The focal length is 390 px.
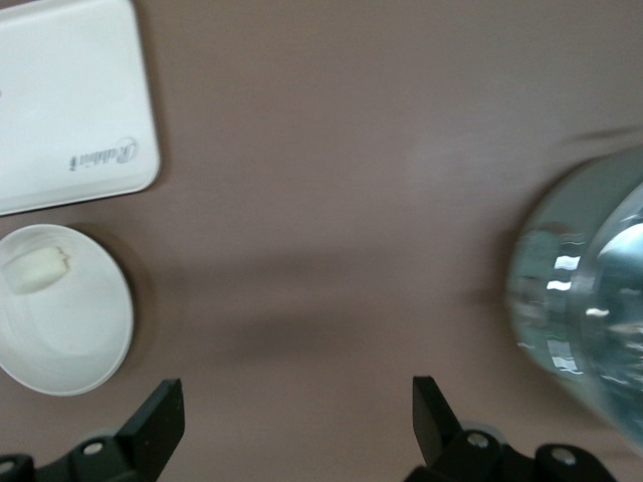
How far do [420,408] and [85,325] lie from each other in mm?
450

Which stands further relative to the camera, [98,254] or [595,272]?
[98,254]

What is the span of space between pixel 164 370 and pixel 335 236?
0.254 metres

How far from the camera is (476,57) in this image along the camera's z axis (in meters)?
0.368

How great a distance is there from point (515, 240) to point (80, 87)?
0.490 metres

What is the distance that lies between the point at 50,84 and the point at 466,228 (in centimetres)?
48.0

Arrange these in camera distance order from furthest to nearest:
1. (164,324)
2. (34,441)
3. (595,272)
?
(34,441)
(164,324)
(595,272)

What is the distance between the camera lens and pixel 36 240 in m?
0.453

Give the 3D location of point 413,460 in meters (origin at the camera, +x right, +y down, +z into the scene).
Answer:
(0.096, 0.234, 0.415)

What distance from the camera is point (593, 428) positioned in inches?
15.09

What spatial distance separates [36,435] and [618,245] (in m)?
0.646

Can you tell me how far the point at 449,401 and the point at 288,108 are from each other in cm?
34.6

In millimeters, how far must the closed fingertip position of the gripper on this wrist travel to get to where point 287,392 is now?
287

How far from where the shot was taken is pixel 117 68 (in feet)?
1.373

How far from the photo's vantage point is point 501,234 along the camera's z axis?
14.95 inches

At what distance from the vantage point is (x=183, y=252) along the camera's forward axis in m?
0.432

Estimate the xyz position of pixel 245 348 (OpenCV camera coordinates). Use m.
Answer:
(-0.087, 0.118, 0.432)

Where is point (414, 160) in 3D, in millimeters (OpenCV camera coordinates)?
(90, -82, 386)

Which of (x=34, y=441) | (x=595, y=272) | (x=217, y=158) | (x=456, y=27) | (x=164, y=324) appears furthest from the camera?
(x=34, y=441)

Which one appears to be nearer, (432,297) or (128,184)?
(432,297)

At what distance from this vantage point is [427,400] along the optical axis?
128mm

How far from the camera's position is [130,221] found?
43.8cm

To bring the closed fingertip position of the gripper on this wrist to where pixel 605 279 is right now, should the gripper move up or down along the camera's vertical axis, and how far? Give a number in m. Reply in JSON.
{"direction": "up", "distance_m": 0.035}

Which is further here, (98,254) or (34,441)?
(34,441)

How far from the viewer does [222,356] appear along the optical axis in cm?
43.7

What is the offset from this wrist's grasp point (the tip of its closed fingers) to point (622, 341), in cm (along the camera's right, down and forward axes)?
(20.6, 0.5, 8.8)

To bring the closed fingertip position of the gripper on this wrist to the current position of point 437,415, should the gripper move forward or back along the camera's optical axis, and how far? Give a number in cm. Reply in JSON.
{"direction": "back", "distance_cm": 4.5}
